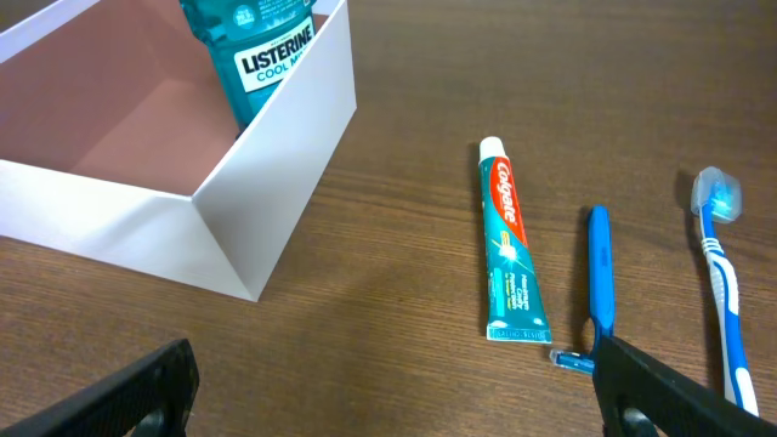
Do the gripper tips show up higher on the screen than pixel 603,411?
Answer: yes
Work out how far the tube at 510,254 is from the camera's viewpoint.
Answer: 22.7 cm
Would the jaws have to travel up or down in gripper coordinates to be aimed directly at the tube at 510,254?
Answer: down
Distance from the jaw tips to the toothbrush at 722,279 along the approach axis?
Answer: 11.4 cm
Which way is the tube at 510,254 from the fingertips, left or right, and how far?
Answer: 7.2 cm right
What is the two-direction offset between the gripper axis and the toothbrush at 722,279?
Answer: 18.9 cm right, 5.2 cm down
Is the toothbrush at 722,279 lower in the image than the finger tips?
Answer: no
